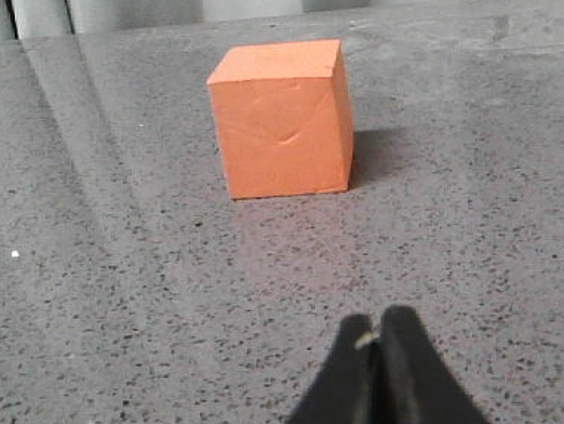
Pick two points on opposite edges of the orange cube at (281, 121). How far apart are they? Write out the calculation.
True size: about 7.9 cm
Edges: (275, 45), (287, 194)
Apparent size = sqrt((287 - 275)^2 + (194 - 45)^2) = 149 px
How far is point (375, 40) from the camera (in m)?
0.605
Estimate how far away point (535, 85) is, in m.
0.474
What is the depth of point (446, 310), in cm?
26.6
